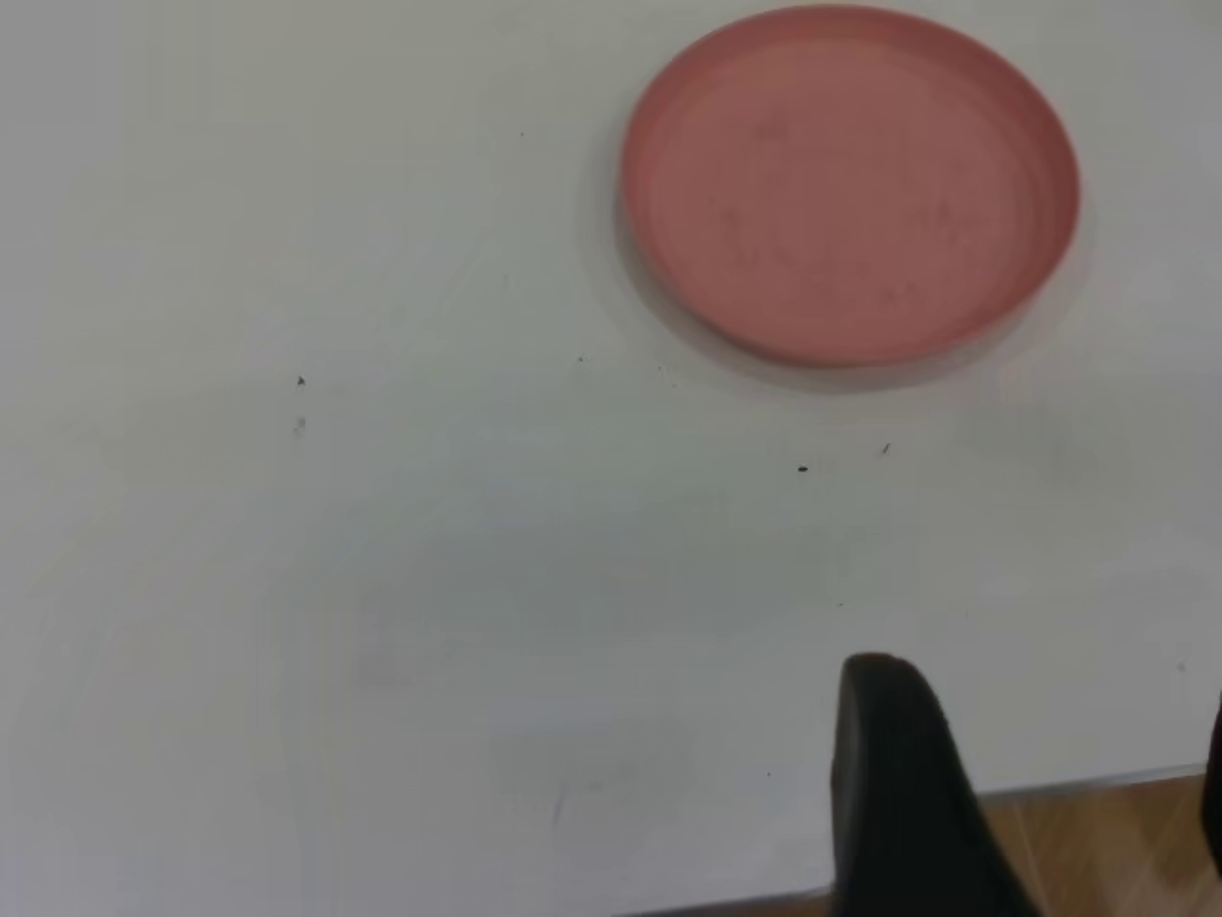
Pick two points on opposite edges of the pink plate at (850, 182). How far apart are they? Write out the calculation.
True size ≈ 20.2 cm
Edges: (621, 185), (1077, 185)
Size in pixels = 1077 - 621 = 456 px
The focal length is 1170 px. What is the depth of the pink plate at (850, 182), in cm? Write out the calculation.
Distance = focal length * true size / size in pixels = 1170 * 20.2 / 456 = 51.8 cm
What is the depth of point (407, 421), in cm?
48.4
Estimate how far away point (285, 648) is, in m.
0.44
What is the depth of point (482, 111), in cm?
55.4
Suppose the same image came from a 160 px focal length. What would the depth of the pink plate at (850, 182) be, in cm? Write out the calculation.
Distance = focal length * true size / size in pixels = 160 * 20.2 / 456 = 7.1 cm
